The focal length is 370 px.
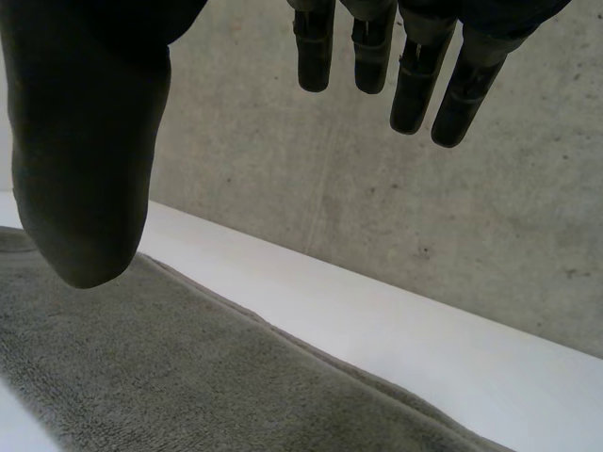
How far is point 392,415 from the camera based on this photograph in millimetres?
293

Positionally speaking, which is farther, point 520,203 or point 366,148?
point 366,148

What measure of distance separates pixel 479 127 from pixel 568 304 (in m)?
0.29

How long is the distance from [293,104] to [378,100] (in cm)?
16.3

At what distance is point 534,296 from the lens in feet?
1.80

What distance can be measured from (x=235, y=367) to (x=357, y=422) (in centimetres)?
11.3

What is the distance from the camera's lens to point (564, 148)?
1.681 ft

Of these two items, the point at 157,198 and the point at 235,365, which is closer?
the point at 235,365

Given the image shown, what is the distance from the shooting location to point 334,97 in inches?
26.04

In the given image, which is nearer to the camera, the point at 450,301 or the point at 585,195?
the point at 585,195

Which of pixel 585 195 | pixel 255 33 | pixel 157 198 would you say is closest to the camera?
pixel 585 195

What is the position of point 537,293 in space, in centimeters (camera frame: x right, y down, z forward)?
(35.5, 10.5, 54.6)

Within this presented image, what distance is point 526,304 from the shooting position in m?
0.55

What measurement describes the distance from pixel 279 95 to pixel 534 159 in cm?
44.5

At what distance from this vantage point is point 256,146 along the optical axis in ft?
2.45

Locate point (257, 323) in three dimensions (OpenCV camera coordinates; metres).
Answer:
(-0.044, 0.109, 0.403)

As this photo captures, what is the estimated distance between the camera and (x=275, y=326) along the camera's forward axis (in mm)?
407

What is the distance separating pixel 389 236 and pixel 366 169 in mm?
122

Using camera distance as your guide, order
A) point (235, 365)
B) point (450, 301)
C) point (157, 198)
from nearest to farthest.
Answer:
point (235, 365)
point (450, 301)
point (157, 198)

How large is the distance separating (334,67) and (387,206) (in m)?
0.26

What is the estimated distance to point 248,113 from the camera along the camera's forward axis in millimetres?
748

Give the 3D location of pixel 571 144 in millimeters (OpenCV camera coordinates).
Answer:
(378, -108, 508)

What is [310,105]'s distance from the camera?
0.68 metres
